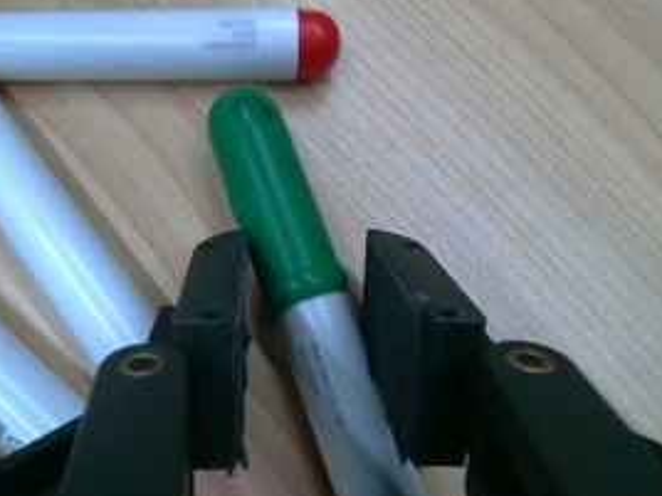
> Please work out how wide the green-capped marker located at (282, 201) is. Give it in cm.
~1.4 centimeters
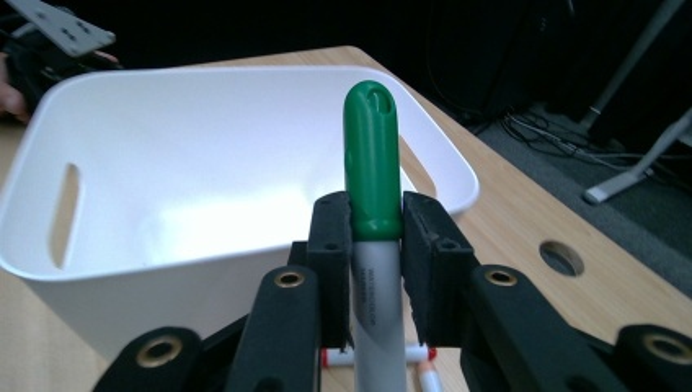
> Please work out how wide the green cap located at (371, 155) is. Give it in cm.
~1.6 centimeters
